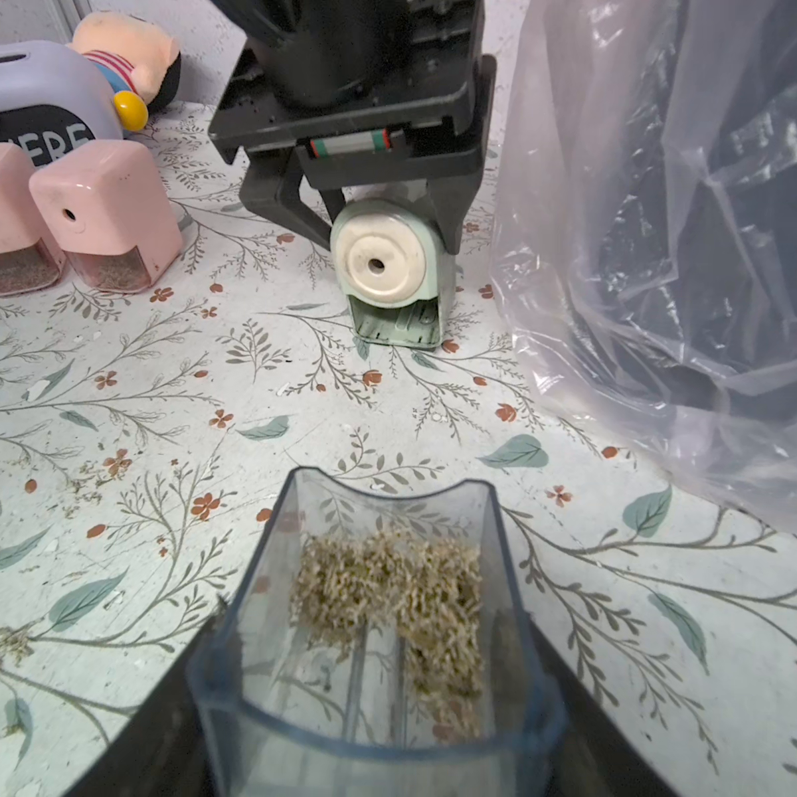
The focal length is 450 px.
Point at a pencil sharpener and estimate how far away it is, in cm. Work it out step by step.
Pixel: (101, 200)
Endpoints: (61, 246), (165, 190)
Size in the image = sqrt((165 - 61)^2 + (246 - 190)^2) = 118 px
True size: about 7.8 cm
Distance = focal length * true size / size in the image = 450 * 7.8 / 118 = 29.7 cm
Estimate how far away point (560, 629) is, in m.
0.175
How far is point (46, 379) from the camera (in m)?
0.277
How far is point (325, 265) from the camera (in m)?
0.343
